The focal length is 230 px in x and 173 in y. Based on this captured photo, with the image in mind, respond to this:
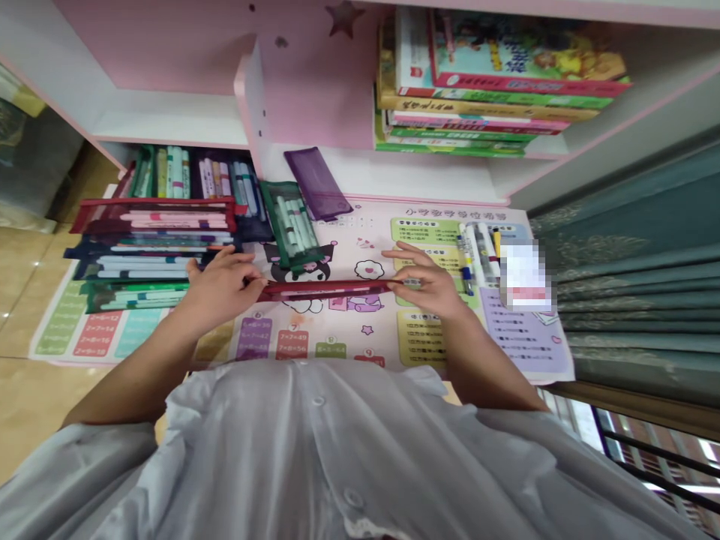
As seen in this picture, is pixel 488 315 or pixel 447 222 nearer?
pixel 488 315

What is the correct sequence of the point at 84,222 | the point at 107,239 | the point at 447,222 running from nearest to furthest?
the point at 84,222
the point at 107,239
the point at 447,222

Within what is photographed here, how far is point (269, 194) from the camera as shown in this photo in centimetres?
39.9

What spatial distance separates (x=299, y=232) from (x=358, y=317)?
0.213 meters

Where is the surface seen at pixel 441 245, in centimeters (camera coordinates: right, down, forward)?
(14.2, -6.0, 47.8)

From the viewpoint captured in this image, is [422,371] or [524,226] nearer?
[422,371]

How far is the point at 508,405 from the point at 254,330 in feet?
1.159

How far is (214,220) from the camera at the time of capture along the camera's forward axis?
30.0cm

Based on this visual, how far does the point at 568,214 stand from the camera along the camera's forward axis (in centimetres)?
95.9

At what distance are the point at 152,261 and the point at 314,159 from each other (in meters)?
0.401

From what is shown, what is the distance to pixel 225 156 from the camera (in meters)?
0.381

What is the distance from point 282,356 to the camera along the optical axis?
0.331 metres

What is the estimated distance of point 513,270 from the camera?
0.487m

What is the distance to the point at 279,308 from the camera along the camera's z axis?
1.156 ft

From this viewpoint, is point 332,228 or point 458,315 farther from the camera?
point 332,228

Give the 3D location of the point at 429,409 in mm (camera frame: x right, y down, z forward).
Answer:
(58, 164, 226)

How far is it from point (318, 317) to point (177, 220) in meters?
0.287

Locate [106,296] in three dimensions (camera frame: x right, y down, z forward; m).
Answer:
(-0.383, 0.055, 0.273)

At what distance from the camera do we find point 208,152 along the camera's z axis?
36.0 centimetres

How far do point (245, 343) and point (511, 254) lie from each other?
491 millimetres

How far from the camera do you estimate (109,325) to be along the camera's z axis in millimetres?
270

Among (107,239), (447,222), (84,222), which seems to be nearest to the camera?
(84,222)

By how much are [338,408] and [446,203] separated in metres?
0.500
